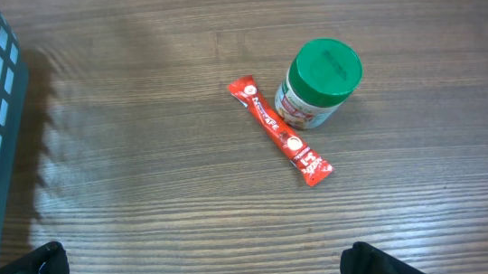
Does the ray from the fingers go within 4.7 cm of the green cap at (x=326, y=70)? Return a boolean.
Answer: false
